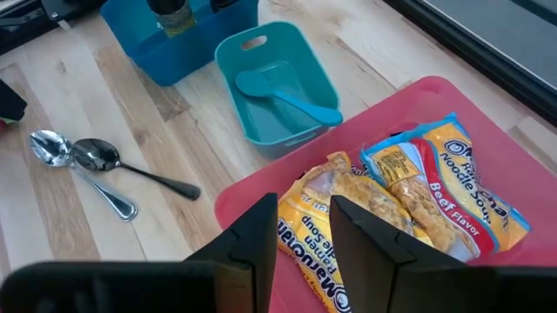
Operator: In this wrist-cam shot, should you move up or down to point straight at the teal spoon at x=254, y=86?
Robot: up
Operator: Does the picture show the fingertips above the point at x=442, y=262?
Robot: yes
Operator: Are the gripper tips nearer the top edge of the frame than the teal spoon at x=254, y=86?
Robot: no
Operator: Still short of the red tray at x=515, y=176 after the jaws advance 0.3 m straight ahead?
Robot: no
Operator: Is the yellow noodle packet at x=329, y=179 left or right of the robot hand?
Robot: right
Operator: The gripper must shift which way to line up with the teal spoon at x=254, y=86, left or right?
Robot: left
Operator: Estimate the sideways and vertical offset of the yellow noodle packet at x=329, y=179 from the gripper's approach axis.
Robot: right 0.038 m, down 0.059 m
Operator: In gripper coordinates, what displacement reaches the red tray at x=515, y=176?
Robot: right 0.201 m, down 0.048 m, forward 0.133 m
